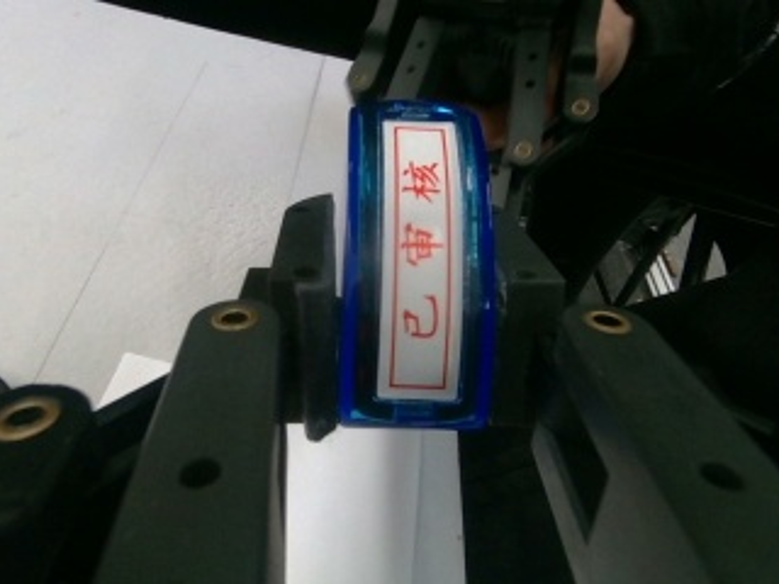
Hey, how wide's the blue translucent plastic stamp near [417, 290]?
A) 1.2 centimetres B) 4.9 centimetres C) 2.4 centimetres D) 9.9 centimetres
C
